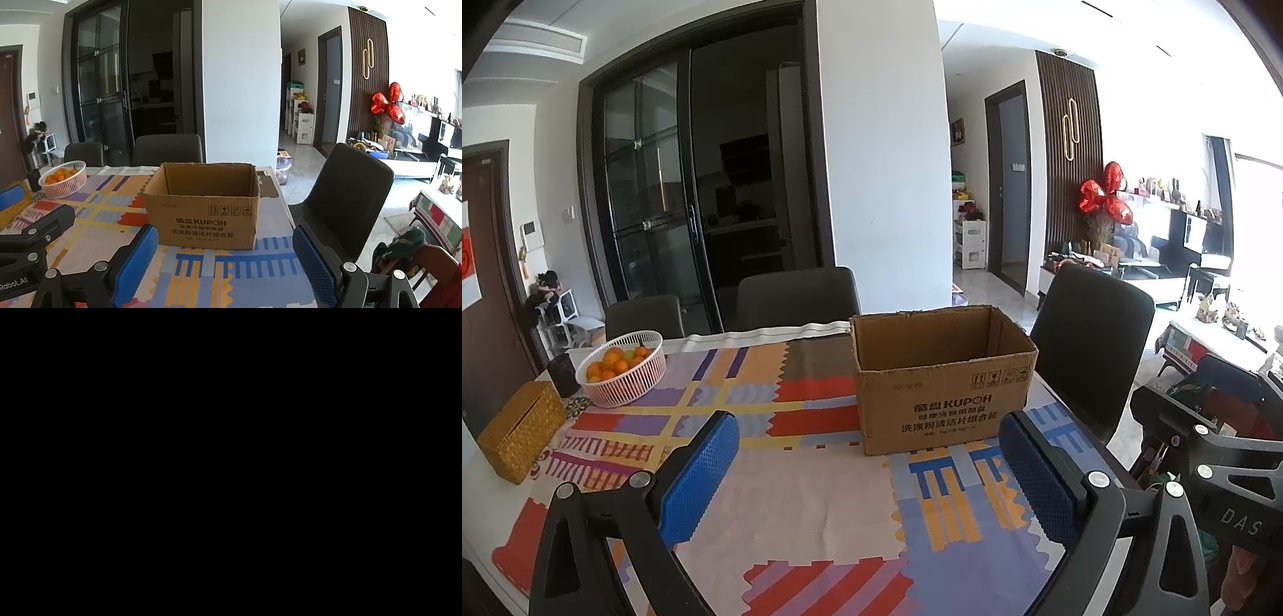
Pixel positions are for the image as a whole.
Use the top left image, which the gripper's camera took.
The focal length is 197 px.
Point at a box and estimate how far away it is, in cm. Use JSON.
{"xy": [203, 206], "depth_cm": 36.2}
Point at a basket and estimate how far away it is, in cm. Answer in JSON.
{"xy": [62, 180], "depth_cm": 58.8}
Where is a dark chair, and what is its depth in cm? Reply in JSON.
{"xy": [346, 196], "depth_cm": 67.4}
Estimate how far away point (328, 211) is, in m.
0.77
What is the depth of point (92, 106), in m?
1.62
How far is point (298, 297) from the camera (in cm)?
29.2
